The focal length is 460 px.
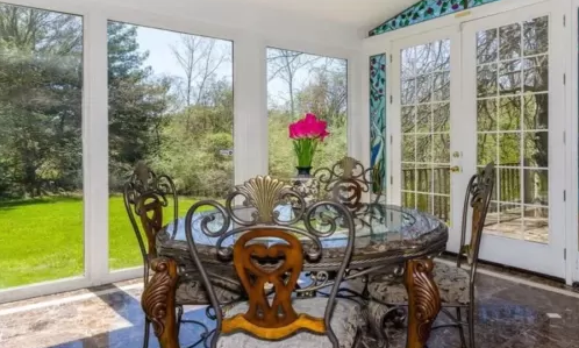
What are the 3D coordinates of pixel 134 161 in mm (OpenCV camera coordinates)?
(-1260, -114, 3932)

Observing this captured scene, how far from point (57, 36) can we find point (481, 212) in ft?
10.8

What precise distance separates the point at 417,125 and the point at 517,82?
1157 mm

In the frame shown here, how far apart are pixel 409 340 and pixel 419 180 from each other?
3.17 meters

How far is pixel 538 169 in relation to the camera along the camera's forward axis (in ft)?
11.5

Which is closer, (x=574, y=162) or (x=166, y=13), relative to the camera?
(x=574, y=162)

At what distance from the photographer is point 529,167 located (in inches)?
141

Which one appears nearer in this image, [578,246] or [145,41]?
[578,246]

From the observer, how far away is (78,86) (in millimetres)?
3691

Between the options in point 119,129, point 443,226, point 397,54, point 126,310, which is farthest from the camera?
point 397,54

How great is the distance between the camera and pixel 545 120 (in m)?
3.42

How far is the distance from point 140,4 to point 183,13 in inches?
13.9

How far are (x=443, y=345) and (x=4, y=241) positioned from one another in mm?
3118

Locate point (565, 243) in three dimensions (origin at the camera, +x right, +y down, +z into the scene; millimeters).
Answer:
(2146, 545, 3357)

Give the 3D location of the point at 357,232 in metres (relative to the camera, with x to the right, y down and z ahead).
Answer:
(0.31, 0.26, 2.03)

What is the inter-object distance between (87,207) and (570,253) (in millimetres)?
3732

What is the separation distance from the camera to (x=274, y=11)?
4468mm

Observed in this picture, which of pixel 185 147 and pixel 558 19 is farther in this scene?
pixel 185 147

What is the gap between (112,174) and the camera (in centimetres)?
382

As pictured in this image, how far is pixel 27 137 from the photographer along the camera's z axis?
11.7 ft

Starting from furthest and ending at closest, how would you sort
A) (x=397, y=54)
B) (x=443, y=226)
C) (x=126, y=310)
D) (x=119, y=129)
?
(x=397, y=54) > (x=119, y=129) > (x=126, y=310) > (x=443, y=226)

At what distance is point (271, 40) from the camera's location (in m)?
4.52

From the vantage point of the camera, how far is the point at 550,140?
134 inches
